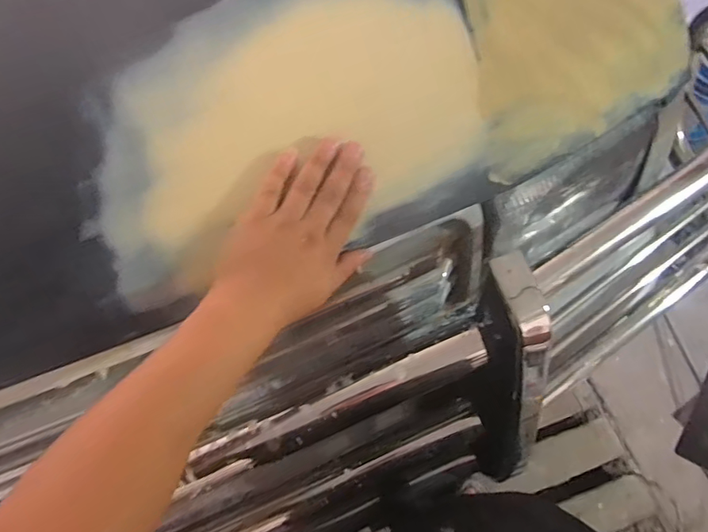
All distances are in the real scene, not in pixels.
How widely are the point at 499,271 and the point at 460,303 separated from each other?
0.24m

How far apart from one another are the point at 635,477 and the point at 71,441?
1.52m

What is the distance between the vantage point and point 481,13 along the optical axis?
1.546 ft

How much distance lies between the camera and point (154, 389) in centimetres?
35.3

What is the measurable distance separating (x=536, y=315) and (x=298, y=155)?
24.9cm

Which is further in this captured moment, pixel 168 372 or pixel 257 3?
pixel 257 3

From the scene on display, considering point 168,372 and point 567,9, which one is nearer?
point 168,372

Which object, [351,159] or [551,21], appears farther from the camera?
[551,21]

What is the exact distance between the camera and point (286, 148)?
16.51 inches

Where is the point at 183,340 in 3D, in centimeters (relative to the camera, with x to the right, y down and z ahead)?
(-12.1, 5.3, 36.8)

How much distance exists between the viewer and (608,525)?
4.451ft

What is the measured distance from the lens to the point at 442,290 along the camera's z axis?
24.78 inches

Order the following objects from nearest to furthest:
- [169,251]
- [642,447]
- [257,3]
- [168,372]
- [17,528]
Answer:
[17,528] → [168,372] → [169,251] → [257,3] → [642,447]

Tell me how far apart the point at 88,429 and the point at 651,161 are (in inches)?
27.90

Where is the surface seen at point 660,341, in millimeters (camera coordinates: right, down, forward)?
(989, 244, 1553)

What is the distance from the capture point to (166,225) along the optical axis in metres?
0.41

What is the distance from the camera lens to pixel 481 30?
1.530ft

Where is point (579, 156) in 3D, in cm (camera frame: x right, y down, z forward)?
(25.7, -12.4, 55.4)

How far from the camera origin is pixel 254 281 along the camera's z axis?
0.39 metres

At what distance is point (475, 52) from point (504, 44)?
0.04 m

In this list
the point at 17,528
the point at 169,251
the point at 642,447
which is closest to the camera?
the point at 17,528

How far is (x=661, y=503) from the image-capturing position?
1.35 metres

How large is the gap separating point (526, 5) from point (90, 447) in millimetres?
523
